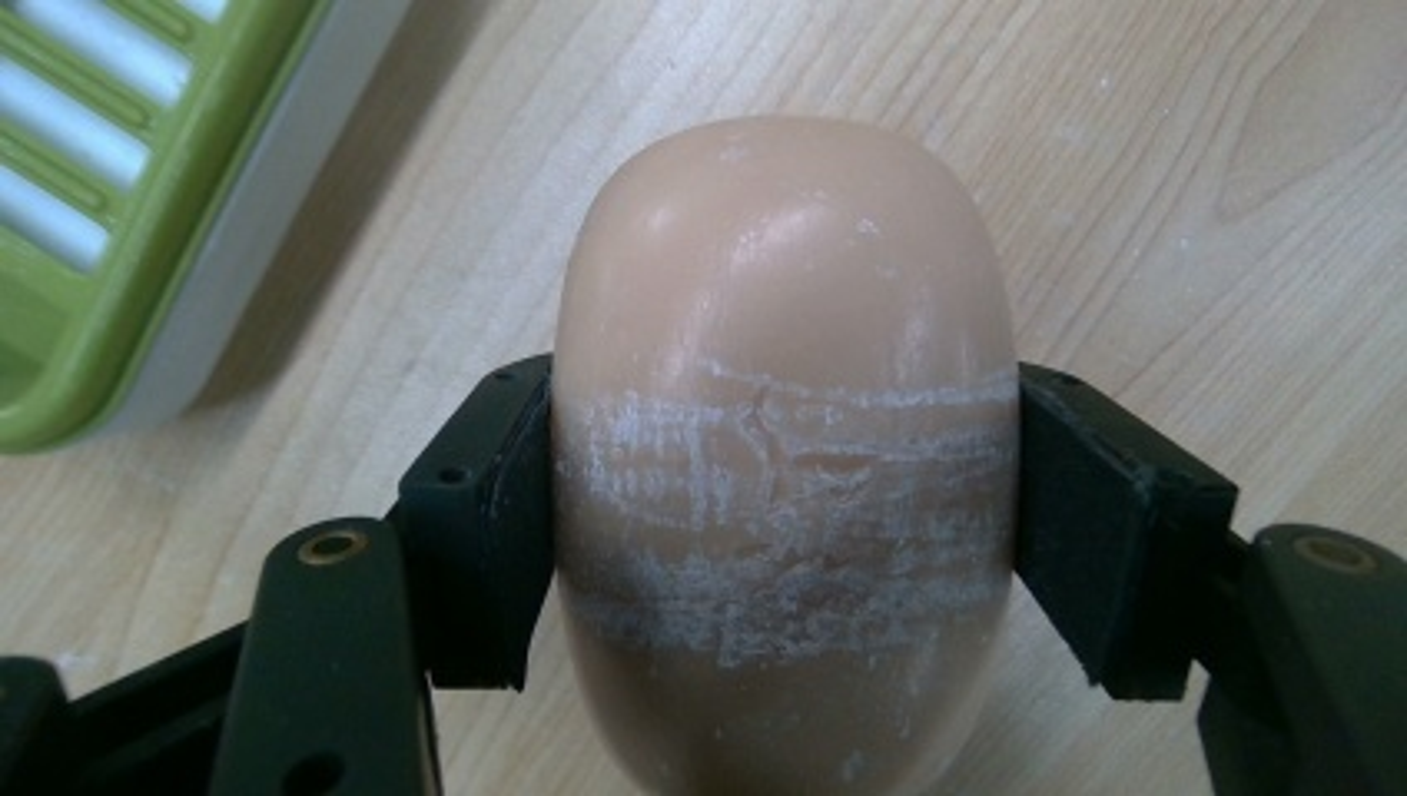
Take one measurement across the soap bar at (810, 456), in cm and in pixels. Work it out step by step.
Actual span: about 4.7 cm
Edges: (555, 456), (1013, 456)
Span in the image = 1013 - 555 = 458 px
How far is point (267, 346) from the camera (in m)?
0.14
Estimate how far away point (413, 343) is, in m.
0.14
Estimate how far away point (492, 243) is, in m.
0.14
